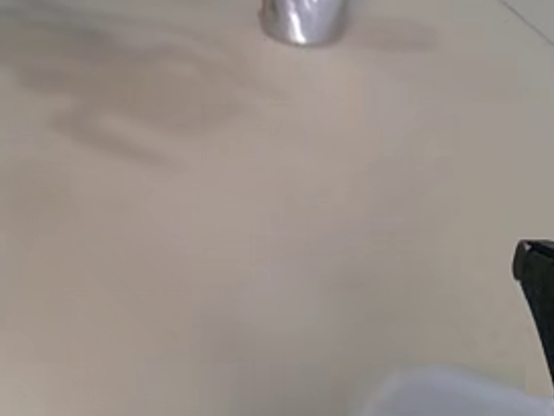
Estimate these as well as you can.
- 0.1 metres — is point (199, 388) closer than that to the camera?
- nope
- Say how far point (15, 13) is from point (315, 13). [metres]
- 0.184 metres
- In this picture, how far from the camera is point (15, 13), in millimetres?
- 482 millimetres
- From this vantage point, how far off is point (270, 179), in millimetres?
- 381 millimetres
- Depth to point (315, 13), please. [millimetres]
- 477 millimetres
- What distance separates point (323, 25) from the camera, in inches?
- 19.1 inches
